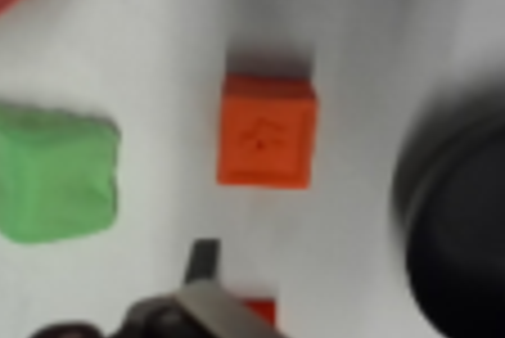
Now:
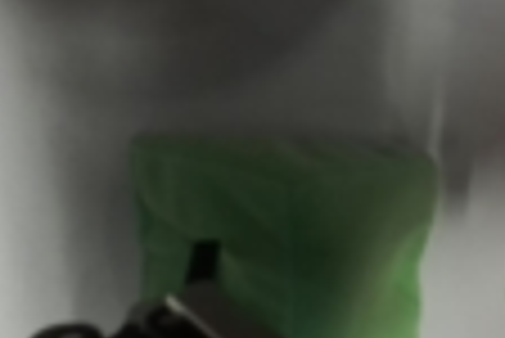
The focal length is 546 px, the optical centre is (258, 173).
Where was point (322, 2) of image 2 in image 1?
[58, 44]
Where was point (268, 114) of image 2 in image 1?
[34, 97]
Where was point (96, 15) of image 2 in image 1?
out of view
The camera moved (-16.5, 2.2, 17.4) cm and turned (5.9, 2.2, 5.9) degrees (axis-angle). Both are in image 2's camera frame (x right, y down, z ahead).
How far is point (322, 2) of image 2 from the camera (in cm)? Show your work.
Match in image 1: (58, 44)
Lens distortion: small
Without the rotation = (58, 44) rotated by (-5.9, -2.2, -5.9) degrees = (28, 123)
Shift in x = 28 - 322 = -294 px
Pixels from centre = 28 - 258 = -230 px
Depth = (focal length × move right - pixels from centre × move ahead) / shift = (546 × (-16.5) - (-230) × 17.4) / (-294) = (-9009 - (-4002)) / (-294) = -5007 / (-294) = 17.0 cm
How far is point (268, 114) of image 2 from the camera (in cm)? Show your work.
Match in image 1: (34, 97)
Lens distortion: small
Without the rotation = (34, 97) rotated by (-5.9, -2.2, -5.9) degrees = (7, 177)
Shift in x = 7 - 268 = -261 px
Pixels from centre = 7 - 258 = -251 px
Depth = (focal length × move right - pixels from centre × move ahead) / shift = (546 × (-16.5) - (-251) × 17.4) / (-261) = (-9009 - (-4367.4)) / (-261) = -4641.6 / (-261) = 17.8 cm
